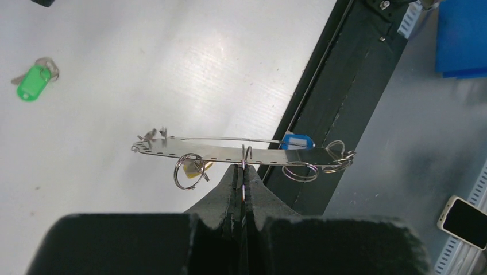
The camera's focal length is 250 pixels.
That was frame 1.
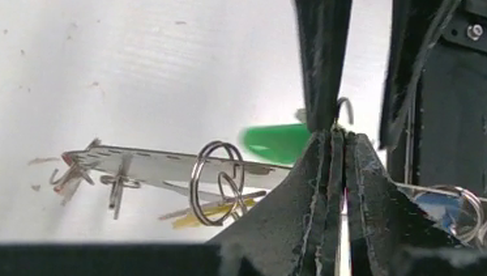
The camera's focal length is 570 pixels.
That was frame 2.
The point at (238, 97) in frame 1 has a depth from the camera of 0.38 m.
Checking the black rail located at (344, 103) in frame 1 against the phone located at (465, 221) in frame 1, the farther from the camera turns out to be the phone.
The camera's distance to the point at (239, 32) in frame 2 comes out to 0.42 m.
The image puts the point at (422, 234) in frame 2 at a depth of 0.08 m.
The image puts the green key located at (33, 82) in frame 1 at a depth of 0.31 m.
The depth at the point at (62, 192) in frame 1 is 0.34 m.
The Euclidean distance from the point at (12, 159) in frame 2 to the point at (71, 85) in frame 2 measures 0.06 m.
